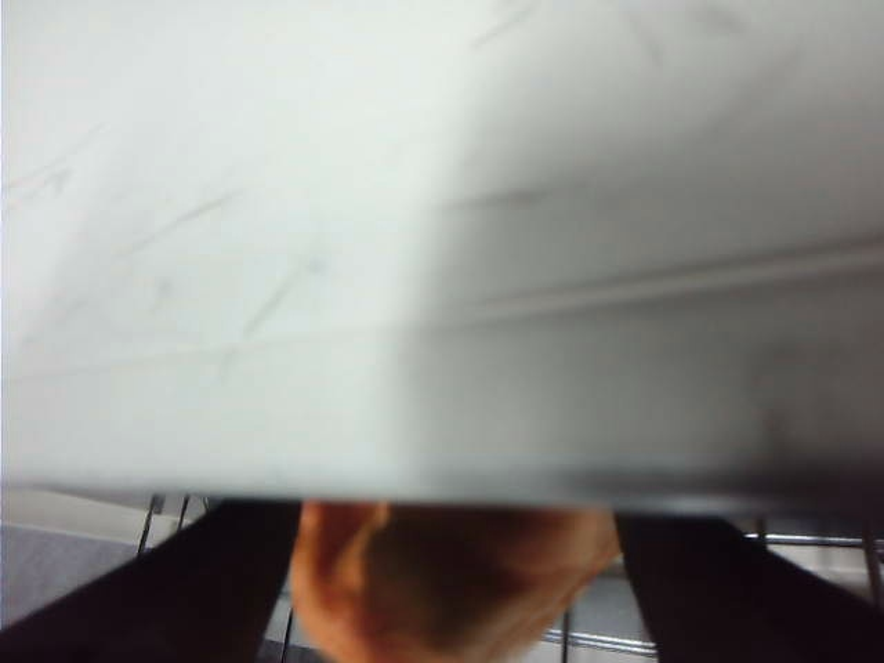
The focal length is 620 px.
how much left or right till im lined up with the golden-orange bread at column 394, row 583 Left by 1.3 cm
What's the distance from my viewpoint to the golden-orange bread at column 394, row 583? ~13.2 cm
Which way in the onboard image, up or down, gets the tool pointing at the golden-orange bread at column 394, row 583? Down
